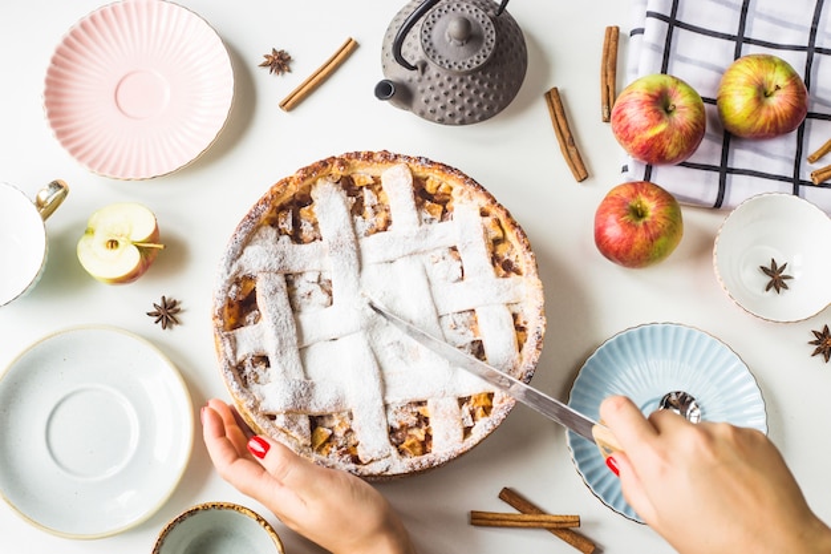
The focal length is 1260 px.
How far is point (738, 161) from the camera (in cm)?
103.7
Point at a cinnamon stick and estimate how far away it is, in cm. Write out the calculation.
Location: (523, 520)
Endpoints: (470, 518), (579, 522)
Span in pixels = sqrt((579 - 470)^2 + (522 - 518)^2) = 109 px
True span ≈ 8.5 cm
Distance from the camera = focal length * true span / span in pixels = 1260 * 8.5 / 109 = 98.3 cm
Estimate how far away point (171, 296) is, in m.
1.008
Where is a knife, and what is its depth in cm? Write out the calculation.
Location: (509, 384)
Endpoints: (371, 307), (620, 448)
Span in pixels = sqrt((620 - 371)^2 + (448 - 307)^2) = 286 px
True span ≈ 20.6 cm
Distance from the camera = focal length * true span / span in pixels = 1260 * 20.6 / 286 = 90.8 cm
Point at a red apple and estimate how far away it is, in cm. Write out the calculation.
Location: (659, 120)
Endpoints: (612, 108), (704, 130)
Span in pixels = sqrt((704 - 612)^2 + (130 - 108)^2) = 95 px
True span ≈ 7.4 cm
Distance from the camera = focal length * true span / span in pixels = 1260 * 7.4 / 95 = 98.1 cm
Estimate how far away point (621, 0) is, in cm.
106.9
